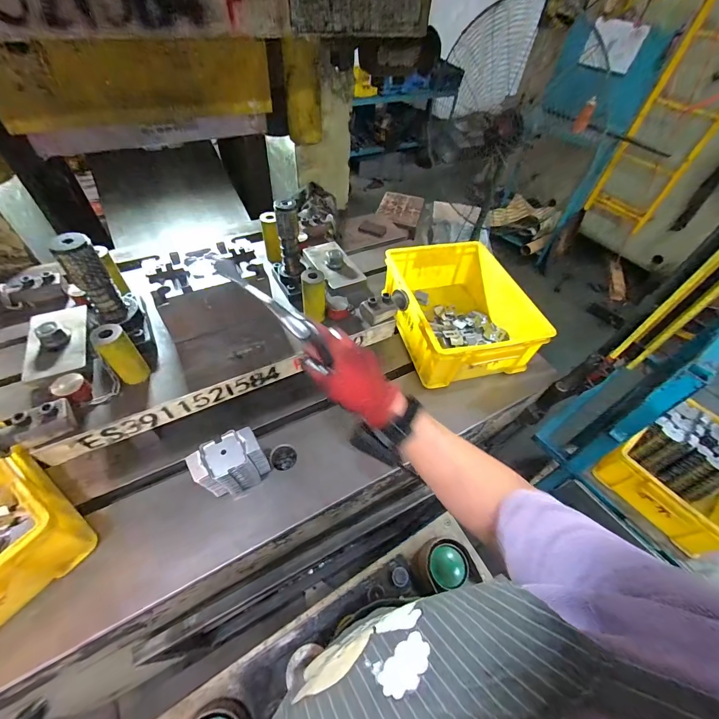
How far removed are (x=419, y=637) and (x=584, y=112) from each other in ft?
9.390

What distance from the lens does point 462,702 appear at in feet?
0.712

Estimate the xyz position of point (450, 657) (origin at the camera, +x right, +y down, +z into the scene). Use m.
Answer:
(0.066, 0.216, 0.243)

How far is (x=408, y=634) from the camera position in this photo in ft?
0.886

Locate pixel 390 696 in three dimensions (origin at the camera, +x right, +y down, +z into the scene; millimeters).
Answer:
(23, 243, 241)

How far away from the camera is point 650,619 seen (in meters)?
0.194

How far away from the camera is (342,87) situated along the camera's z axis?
0.858 meters

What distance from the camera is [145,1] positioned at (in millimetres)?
262

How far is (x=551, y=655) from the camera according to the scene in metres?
0.208

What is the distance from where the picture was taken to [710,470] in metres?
0.815

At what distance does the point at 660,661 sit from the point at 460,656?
12.0 centimetres

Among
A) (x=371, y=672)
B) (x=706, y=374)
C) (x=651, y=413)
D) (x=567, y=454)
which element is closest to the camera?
(x=371, y=672)

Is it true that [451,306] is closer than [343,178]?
Yes

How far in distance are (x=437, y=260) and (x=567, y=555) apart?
29.18 inches

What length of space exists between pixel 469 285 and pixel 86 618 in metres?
0.999

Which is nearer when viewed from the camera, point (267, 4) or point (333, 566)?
point (267, 4)

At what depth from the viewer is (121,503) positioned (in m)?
0.528

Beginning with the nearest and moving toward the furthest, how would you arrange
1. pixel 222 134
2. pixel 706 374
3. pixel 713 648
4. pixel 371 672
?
1. pixel 713 648
2. pixel 371 672
3. pixel 222 134
4. pixel 706 374

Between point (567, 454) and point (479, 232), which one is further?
point (479, 232)

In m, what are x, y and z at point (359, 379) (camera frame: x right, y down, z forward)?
(0.000, 0.024, 0.401)

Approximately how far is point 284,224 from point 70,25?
0.342 metres

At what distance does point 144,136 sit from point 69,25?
10.7 centimetres

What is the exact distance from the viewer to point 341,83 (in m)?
0.852
